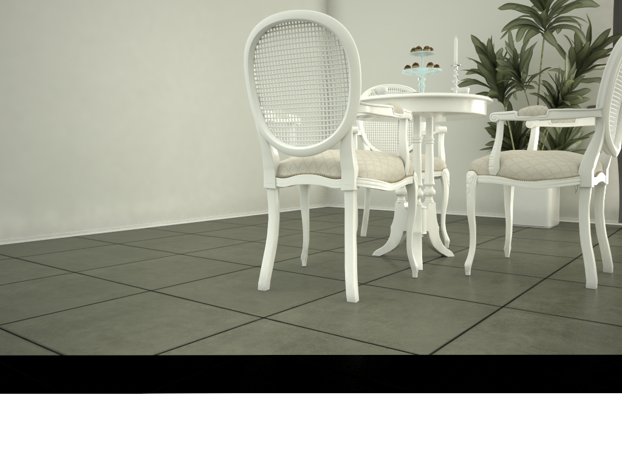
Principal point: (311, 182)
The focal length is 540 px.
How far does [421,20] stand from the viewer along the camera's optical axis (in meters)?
5.34

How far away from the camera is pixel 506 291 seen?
84.1 inches

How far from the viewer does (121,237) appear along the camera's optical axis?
3656mm

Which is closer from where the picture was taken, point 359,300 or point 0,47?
point 359,300

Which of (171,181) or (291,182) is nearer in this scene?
(291,182)

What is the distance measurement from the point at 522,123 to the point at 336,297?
3.04 meters

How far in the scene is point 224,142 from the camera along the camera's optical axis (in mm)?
4846

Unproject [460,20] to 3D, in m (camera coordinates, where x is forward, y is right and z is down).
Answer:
(5.10, 1.42, -1.54)

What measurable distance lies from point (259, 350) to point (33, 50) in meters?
2.93

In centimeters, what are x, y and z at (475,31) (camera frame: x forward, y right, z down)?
(501, 154, -141)

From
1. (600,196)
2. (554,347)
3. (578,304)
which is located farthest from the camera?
(600,196)

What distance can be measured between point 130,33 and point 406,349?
3.44 m

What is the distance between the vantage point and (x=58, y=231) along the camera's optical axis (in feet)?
12.0

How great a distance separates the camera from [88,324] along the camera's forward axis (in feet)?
5.63

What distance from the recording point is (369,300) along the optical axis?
2.00 meters

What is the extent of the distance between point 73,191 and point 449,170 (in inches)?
132

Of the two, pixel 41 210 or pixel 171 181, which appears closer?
pixel 41 210

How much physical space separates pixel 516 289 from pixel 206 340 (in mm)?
1296

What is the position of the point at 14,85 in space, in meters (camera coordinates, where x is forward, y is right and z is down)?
(3.41, -1.88, -0.62)

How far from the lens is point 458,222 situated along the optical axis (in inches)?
177

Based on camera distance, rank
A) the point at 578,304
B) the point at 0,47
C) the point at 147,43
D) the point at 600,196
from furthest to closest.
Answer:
the point at 147,43 > the point at 0,47 > the point at 600,196 > the point at 578,304

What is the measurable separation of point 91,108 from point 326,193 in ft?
9.69

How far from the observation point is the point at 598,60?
14.4 ft
